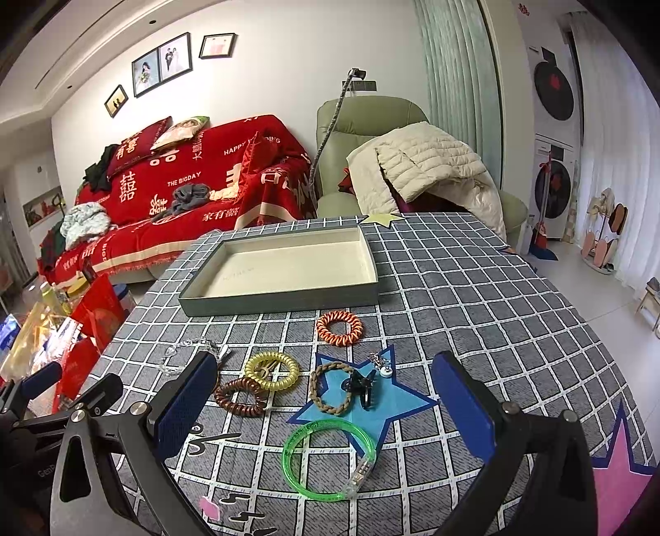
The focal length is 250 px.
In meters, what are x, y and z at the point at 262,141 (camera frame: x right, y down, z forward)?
(-0.317, -0.730, 1.151)

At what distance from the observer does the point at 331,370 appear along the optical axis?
0.253 metres

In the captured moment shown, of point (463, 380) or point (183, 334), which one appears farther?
point (183, 334)

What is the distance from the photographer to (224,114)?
1586 mm

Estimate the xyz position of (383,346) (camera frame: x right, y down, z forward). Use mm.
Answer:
(67, 72, 271)

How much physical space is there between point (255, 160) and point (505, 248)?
3.890 ft

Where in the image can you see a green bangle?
(325, 457)

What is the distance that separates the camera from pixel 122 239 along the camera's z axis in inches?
49.26

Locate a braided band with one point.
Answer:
(330, 391)

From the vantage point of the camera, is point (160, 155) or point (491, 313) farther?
point (160, 155)

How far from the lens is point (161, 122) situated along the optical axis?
1490 mm

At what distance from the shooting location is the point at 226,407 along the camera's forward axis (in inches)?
8.38

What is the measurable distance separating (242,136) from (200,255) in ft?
4.501

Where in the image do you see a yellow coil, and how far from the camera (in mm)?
[272,370], 259 mm

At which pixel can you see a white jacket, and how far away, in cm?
(412, 173), 71.8 cm

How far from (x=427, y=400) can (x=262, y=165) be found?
4.387 ft

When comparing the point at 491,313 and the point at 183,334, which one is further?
the point at 183,334

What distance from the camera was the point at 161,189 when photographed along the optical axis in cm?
158.2

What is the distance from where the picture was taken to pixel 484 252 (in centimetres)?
42.0

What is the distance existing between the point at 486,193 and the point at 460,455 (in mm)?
942

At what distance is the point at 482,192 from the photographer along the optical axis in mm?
778

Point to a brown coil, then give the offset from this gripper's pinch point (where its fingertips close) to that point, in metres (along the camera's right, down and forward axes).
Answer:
(241, 397), offset (-0.084, 0.081, 0.101)

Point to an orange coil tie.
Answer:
[340,327]
